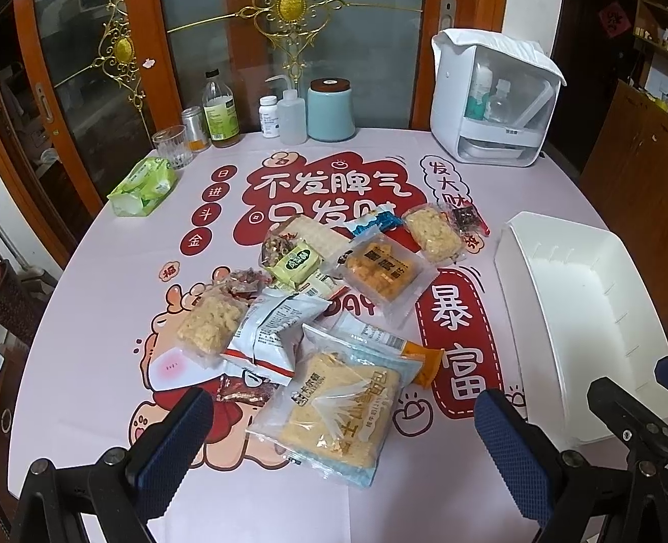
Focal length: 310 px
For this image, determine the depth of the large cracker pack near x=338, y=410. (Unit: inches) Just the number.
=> 10.7
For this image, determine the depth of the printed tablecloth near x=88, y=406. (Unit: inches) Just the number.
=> 11.3
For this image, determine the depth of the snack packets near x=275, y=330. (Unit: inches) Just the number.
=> 12.1
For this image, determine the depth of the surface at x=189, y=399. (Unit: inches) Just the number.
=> 3.6
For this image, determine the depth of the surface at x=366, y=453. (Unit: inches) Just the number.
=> 9.9
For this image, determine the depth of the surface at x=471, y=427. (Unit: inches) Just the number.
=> 11.1
